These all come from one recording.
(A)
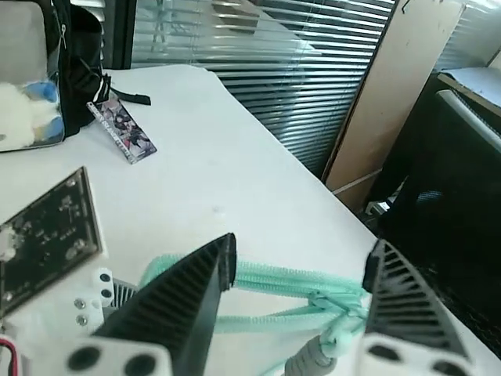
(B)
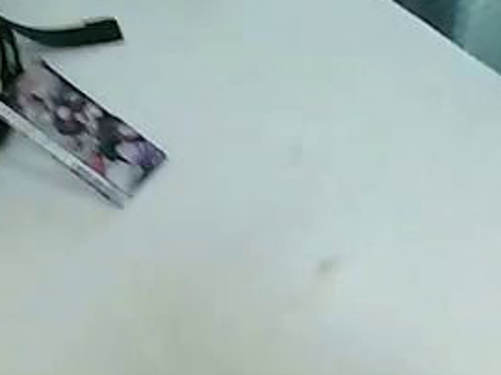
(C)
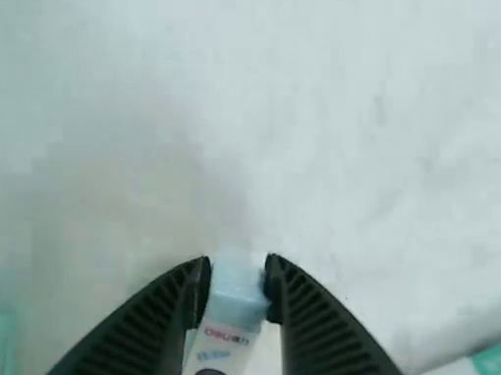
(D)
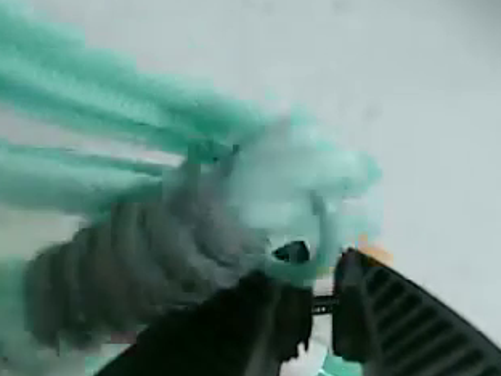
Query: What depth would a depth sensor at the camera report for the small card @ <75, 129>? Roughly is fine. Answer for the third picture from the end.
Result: 55 cm from the camera.
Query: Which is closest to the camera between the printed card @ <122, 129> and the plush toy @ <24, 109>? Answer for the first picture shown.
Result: I'd say the plush toy.
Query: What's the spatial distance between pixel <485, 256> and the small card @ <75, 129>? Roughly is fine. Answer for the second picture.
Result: Approximately 27 cm.
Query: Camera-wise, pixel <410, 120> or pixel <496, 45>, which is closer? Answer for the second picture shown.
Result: Going with pixel <410, 120>.
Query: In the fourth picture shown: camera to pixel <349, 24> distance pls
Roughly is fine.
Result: 42 cm from the camera.
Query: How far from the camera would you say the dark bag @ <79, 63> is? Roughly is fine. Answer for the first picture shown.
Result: I'd estimate 44 cm.
